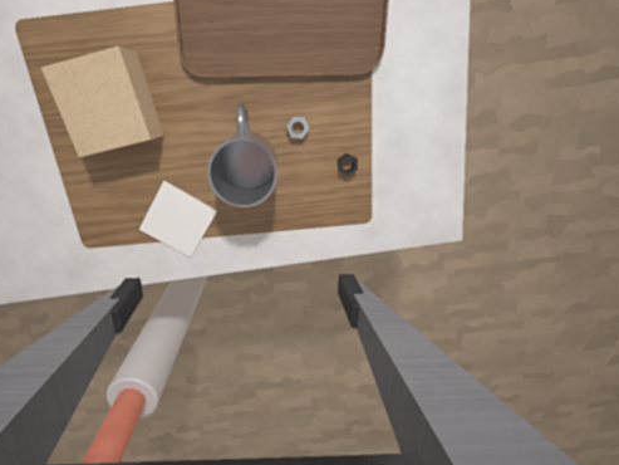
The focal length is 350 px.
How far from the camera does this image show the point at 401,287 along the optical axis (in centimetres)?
128.3

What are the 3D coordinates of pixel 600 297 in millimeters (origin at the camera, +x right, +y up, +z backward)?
(1017, -229, -1366)

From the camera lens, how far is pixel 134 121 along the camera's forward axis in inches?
15.83

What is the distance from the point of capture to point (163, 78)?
1.442 ft

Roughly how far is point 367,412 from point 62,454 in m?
1.333

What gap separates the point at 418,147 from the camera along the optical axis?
0.504 m

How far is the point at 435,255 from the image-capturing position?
1.251 m

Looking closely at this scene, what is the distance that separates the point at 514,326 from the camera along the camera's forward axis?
1382mm

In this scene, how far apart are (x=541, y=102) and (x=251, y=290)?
1.060 meters

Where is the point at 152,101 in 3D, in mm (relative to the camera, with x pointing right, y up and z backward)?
(-208, 172, -446)

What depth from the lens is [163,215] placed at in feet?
1.635

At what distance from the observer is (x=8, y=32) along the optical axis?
403 millimetres
